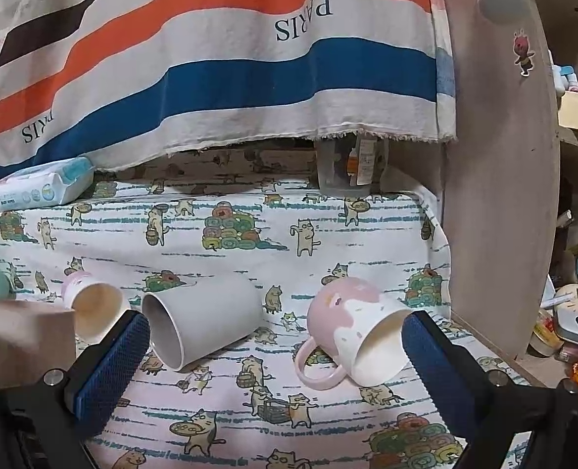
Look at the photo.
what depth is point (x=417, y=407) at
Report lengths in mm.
219 mm, roughly.
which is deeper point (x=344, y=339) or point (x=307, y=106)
It would be point (x=307, y=106).
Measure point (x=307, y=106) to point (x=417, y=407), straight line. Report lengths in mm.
I'd say 369 mm.
